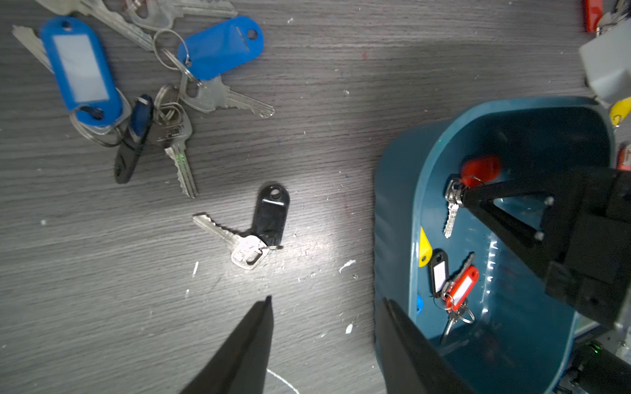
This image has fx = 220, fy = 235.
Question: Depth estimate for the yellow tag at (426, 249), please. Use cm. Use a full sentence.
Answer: The yellow tag at (426, 249) sits 19.8 cm from the camera.

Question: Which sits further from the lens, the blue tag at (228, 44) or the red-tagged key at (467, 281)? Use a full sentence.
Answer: Of the red-tagged key at (467, 281) and the blue tag at (228, 44), the one with the larger depth is the red-tagged key.

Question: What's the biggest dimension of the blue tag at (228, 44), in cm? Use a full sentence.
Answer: The estimated length of the blue tag at (228, 44) is 4.3 cm.

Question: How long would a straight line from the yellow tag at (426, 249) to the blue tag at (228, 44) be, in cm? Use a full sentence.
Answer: Going straight from the yellow tag at (426, 249) to the blue tag at (228, 44) covers 20.8 cm.

